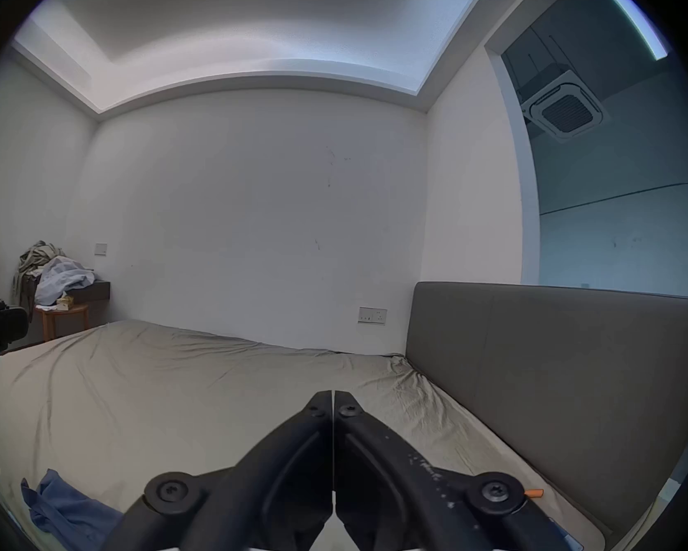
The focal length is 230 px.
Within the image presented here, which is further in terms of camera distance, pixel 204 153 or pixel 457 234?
pixel 204 153

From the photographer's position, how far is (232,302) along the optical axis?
51.94 inches

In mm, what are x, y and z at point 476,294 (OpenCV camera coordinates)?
(506, 65, 802)

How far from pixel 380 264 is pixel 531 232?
0.896m

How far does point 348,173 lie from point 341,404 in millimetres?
1518

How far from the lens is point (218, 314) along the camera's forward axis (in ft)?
4.281

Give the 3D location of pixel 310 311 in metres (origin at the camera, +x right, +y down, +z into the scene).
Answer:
(-0.201, 0.215, 1.377)

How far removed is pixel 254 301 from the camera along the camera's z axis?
1.336 metres

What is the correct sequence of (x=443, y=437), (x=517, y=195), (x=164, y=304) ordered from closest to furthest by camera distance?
1. (x=443, y=437)
2. (x=517, y=195)
3. (x=164, y=304)

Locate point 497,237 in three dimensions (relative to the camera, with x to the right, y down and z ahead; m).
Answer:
(0.608, -0.158, 0.797)

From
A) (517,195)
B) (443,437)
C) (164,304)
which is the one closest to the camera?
(443,437)

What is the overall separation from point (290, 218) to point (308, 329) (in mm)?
687

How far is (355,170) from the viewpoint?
143.1 cm

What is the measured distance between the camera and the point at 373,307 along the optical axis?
4.668 ft

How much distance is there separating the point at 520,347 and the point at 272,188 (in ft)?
4.852

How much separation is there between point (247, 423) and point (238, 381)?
285 millimetres

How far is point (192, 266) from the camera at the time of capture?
1290 millimetres

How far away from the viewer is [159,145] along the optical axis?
1.262 metres

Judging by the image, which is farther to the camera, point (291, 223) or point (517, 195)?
point (291, 223)

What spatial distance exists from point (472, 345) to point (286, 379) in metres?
0.762

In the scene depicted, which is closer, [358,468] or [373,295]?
[358,468]

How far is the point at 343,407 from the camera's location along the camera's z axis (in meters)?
0.085

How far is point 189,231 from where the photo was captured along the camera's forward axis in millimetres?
1291
